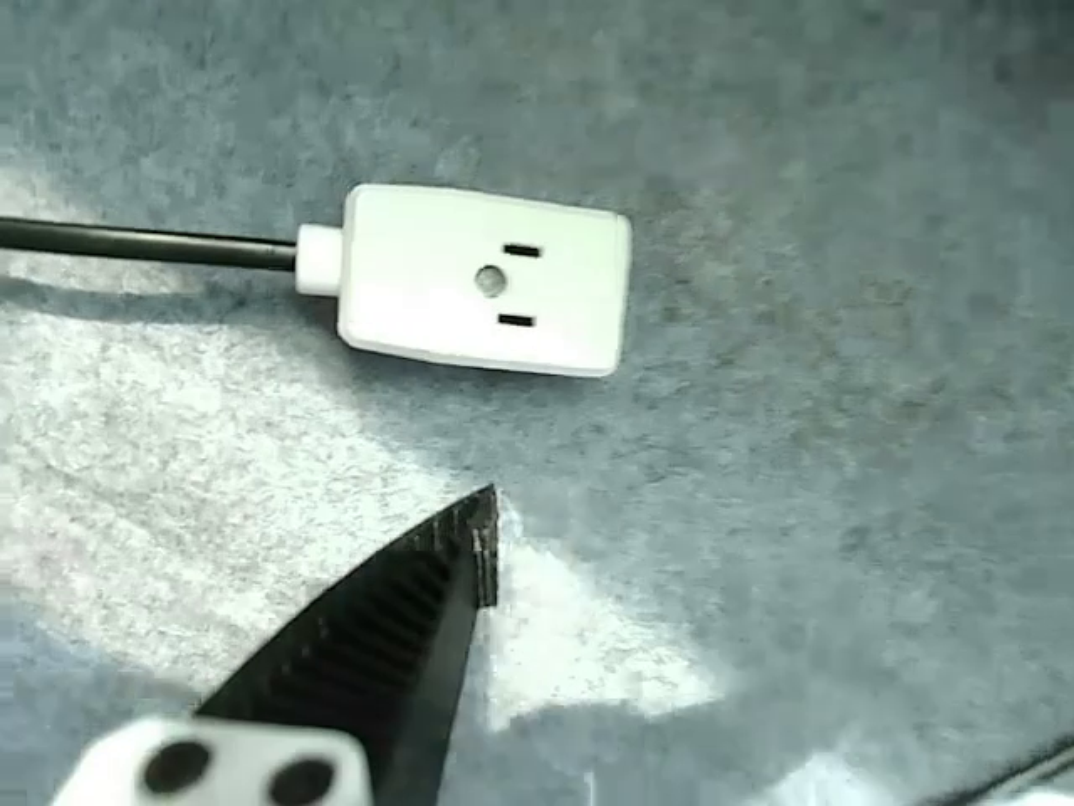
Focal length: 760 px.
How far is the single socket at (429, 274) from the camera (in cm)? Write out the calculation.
Real size ≈ 5.6 cm
Endpoints: (297, 260), (625, 295)
Apparent size = √((625 - 297)² + (295 - 260)²) = 330 px
Distance from the camera = focal length · real size / apparent size = 760 · 5.6 / 330 = 12.9 cm
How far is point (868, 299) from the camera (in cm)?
15.9
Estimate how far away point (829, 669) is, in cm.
17.0
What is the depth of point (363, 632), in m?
0.096
